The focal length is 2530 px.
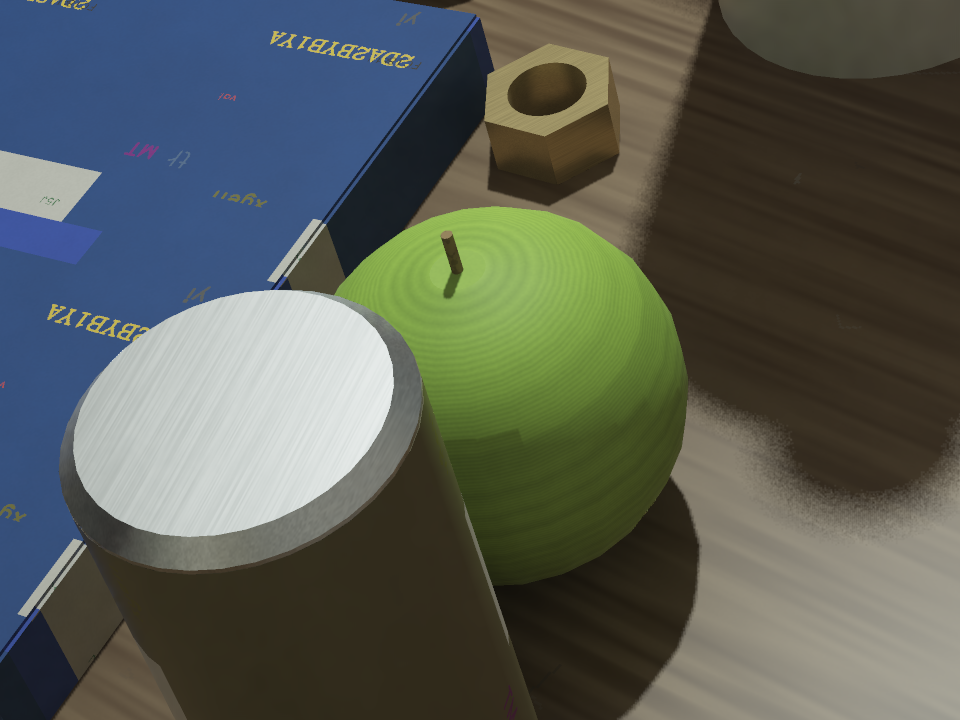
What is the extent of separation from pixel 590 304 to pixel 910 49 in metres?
0.168

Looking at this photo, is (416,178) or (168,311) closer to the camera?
(168,311)

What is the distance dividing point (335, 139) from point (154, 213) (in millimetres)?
49

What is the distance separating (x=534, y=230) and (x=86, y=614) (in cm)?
13.5

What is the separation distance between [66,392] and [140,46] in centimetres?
12.9

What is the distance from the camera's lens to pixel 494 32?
2.294 ft

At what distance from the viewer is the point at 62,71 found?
2.245ft

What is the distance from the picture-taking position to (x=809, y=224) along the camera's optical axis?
0.619 metres

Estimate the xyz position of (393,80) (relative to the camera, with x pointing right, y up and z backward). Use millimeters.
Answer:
(-22, 72, -650)

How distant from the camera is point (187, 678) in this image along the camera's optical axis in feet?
1.476

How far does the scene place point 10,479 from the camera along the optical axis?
0.579 meters

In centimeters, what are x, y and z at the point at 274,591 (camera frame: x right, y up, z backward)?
(-3.5, -3.9, -42.6)

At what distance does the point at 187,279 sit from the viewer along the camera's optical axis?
0.614m

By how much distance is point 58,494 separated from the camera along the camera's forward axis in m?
0.572

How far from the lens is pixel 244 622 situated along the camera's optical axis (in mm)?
431

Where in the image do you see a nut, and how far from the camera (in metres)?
(553, 114), 0.642 metres

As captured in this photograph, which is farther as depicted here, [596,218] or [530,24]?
[530,24]

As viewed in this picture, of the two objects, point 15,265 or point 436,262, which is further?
point 15,265
